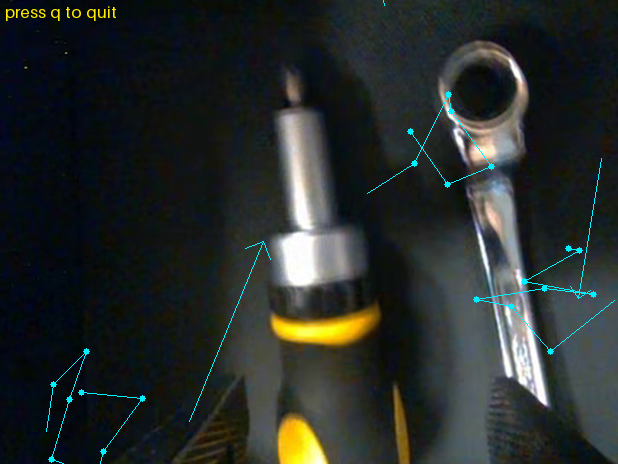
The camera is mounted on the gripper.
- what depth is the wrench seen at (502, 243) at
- It's 108 mm away.
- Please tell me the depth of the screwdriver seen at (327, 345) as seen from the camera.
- 98 mm from the camera.
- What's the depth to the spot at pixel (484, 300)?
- About 119 mm from the camera.
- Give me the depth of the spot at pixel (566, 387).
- The depth is 122 mm.
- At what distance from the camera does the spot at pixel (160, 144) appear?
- It's about 119 mm away.
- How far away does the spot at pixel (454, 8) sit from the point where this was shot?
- It's 104 mm away.
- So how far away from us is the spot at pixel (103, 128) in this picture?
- That's 119 mm.
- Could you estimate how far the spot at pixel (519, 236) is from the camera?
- Roughly 109 mm from the viewpoint.
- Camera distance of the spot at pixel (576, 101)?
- Depth: 105 mm.
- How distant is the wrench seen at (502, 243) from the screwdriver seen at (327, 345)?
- I'd say 48 mm.
